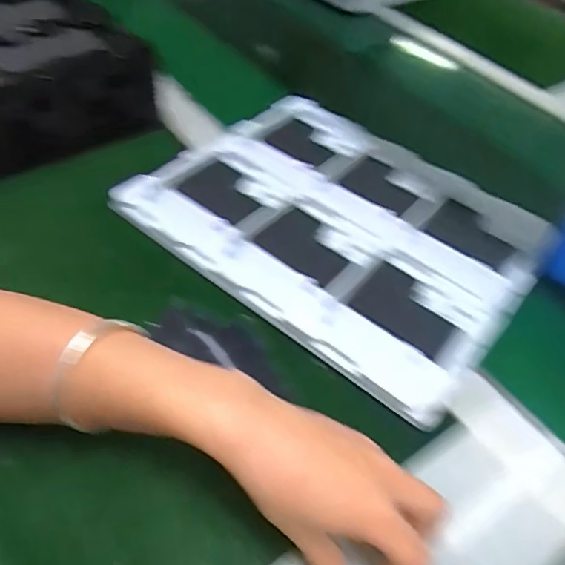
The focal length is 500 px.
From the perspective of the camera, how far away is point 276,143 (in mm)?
548

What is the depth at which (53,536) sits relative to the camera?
27.4cm

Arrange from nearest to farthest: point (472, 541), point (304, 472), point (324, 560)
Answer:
point (304, 472)
point (324, 560)
point (472, 541)

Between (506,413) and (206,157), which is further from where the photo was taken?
(206,157)

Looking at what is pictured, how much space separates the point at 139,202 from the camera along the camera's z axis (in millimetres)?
442

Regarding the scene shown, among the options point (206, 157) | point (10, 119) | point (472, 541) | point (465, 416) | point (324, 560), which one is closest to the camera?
point (324, 560)

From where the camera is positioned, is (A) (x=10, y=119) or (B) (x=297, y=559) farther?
(A) (x=10, y=119)

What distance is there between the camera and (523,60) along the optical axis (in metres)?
1.077

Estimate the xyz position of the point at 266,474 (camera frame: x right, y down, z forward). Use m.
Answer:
(-0.008, 0.094, 0.240)

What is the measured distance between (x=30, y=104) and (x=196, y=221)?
0.170 m

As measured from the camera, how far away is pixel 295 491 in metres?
0.237

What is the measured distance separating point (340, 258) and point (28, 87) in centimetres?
31.2

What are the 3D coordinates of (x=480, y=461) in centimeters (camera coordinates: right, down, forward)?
(13.3, 12.1, 33.8)

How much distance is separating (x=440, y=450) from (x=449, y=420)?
24 mm

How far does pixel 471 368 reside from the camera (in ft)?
1.230

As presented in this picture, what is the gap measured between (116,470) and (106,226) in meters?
0.223

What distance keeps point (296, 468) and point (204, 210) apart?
0.280 meters

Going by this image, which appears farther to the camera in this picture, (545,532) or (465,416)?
(465,416)

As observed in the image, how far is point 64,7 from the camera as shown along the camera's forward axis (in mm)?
558

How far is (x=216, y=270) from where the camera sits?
0.404 m

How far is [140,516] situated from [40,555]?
56mm

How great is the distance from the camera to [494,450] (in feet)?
1.129

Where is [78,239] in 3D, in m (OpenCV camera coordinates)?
(-0.180, -0.038, 0.432)
